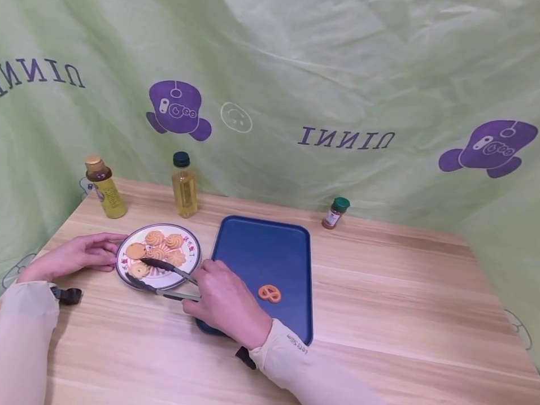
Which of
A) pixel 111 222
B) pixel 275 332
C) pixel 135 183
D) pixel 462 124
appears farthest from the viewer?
pixel 135 183

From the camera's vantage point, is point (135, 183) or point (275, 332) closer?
point (275, 332)

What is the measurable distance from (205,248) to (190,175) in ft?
0.62

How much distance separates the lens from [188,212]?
640 mm

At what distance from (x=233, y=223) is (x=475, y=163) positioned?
0.53m

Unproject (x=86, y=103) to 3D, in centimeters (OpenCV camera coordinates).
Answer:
(-39.1, -23.5, 51.9)

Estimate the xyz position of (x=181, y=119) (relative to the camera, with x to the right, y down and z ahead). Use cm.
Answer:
(-17.8, -18.6, 51.2)

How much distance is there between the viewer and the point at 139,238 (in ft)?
1.86

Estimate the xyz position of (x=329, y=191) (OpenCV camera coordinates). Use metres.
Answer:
(0.145, -0.031, 0.673)

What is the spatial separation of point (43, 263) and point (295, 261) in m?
0.49

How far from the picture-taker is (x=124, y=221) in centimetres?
62.9

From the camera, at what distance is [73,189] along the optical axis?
2.138 ft

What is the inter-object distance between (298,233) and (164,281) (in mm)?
336

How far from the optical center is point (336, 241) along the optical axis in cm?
67.3

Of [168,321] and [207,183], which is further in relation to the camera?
[207,183]

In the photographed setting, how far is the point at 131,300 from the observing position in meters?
0.49

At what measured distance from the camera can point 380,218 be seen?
73.8 centimetres

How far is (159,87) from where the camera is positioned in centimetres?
46.1

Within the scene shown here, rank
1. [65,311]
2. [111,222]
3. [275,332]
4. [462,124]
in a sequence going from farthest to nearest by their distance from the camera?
1. [111,222]
2. [462,124]
3. [65,311]
4. [275,332]

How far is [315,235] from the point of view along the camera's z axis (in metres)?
0.67

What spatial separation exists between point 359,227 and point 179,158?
49.0cm

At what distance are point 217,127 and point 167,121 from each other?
10.0 centimetres
